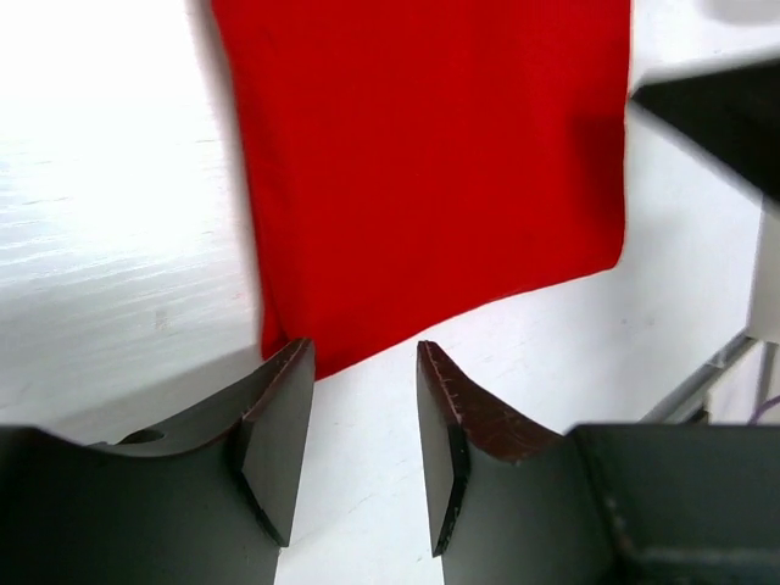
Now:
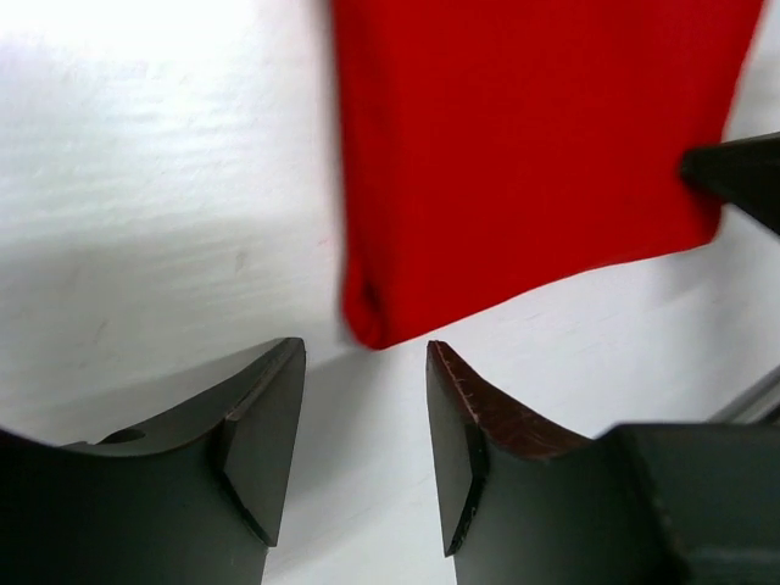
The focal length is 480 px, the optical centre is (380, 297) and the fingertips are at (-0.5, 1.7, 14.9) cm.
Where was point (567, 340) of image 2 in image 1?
[485, 366]
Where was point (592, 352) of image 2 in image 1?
[511, 376]
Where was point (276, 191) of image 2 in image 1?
[189, 255]
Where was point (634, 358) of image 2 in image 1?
[552, 379]
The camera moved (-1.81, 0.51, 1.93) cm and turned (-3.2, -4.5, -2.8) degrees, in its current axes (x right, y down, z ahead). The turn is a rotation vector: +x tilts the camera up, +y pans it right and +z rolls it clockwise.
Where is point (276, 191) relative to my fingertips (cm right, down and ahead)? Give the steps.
Same point in image 1: (189, 255)
Lens distortion: small
Corrected for the turn = (189, 255) rotated by (3.2, 4.5, 2.8) degrees = (233, 221)
Parallax in x = 233 − 276 = -43 px
Pixels from centre = 233 − 380 = -147 px
Depth = (focal length × move right − pixels from centre × move ahead) / parallax = (480 × (-1.81) − (-147) × 1.93) / (-43) = (-868.8 − (-283.71)) / (-43) = -585.09 / (-43) = 13.6 cm
Right of the camera = (x − centre x) × depth / focal length = (276 − 380) × 13.6 / 480 = -2.9 cm
Down from the camera = (y − centre y) × depth / focal length = (191 − 297) × 13.6 / 480 = -3.0 cm
Offset = (right, down, depth) − fingertips = (-2.9, -3.0, 13.6) − (-0.5, 1.7, 14.9) = (-2.4, -4.7, -1.3) cm
If I closed now, would that point be between the fingertips? no
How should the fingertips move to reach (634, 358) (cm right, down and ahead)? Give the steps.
Same point in image 1: (552, 379)
Lens distortion: small
Corrected for the turn = (552, 379) rotated by (3.2, 4.5, 2.8) degrees = (590, 363)
Parallax in x = 590 − 634 = -44 px
Pixels from centre = 590 − 380 = 210 px
Depth = (focal length × move right − pixels from centre × move ahead) / parallax = (480 × (-1.81) − 210 × 1.93) / (-44) = (-868.8 − 405.3) / (-44) = -1274.1 / (-44) = 29.0 cm
Right of the camera ≈ 15.5 cm
Down from the camera ≈ 3.8 cm
Offset = (right, down, depth) − fingertips = (15.5, 3.8, 29.0) − (-0.5, 1.7, 14.9) = (16.0, 2.1, 14.1) cm
If I closed now, would that point be between the fingertips? no
